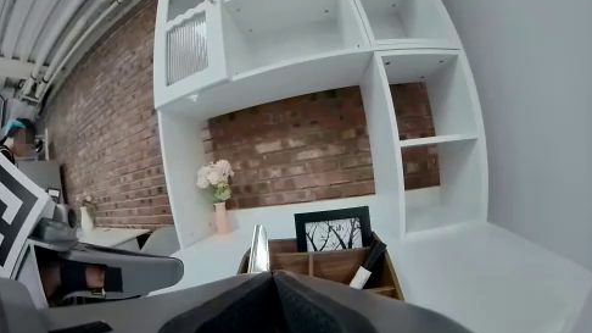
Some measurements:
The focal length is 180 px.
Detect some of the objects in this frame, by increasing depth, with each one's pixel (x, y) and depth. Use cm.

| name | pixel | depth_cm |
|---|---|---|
| wooden organizer box | [340, 266] | 22.3 |
| black framed tree picture | [348, 228] | 25.9 |
| white flower bouquet | [216, 176] | 62.8 |
| pink vase | [222, 221] | 72.8 |
| gray chair | [163, 242] | 83.9 |

